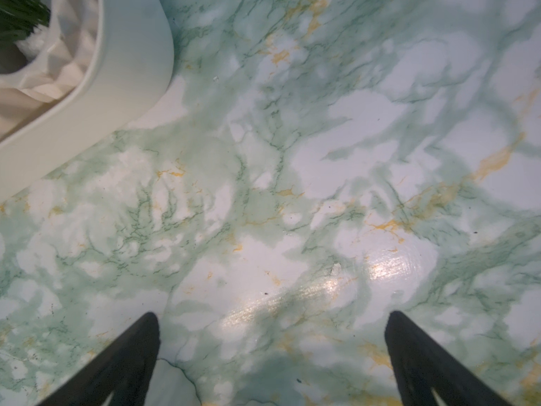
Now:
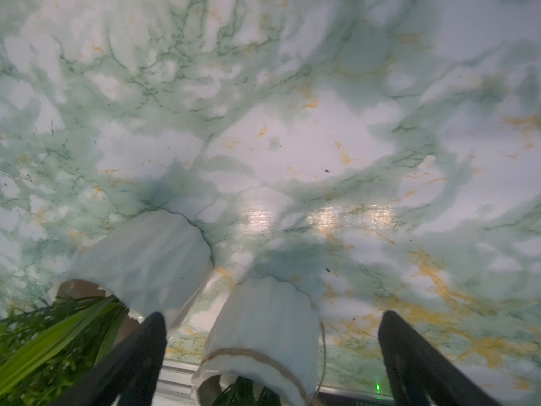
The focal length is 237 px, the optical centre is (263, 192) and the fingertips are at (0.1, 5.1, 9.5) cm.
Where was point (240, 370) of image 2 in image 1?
out of view
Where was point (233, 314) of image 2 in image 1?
out of view
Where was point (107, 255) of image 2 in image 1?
out of view
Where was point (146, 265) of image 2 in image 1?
out of view
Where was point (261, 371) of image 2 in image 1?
out of view
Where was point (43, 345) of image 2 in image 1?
out of view
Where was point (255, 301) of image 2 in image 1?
out of view
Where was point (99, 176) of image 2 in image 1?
[92, 341]
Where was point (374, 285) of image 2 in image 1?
[344, 385]
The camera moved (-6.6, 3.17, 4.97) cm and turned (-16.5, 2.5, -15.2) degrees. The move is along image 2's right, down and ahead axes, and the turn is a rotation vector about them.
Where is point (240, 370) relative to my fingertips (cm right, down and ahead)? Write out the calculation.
Match in image 1: out of view, so can't triangulate
Estimated depth ≈ 15.0 cm
Right of the camera ≈ -1.5 cm
Down from the camera ≈ 10.6 cm
From the fingertips = (right, down, depth) - fingertips = (-1.5, 10.6, 15.0) - (0.1, 5.1, 9.5) = (-1.6, 5.5, 5.5) cm
Would closing now pinch that exact spot? no
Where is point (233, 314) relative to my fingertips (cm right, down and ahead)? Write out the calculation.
Match in image 1: out of view, so can't triangulate
Estimated depth ≈ 18.4 cm
Right of the camera ≈ -2.3 cm
Down from the camera ≈ 8.9 cm
From the fingertips = (right, down, depth) - fingertips = (-2.3, 8.9, 18.4) - (0.1, 5.1, 9.5) = (-2.4, 3.8, 8.9) cm
Would closing now pinch that exact spot? no
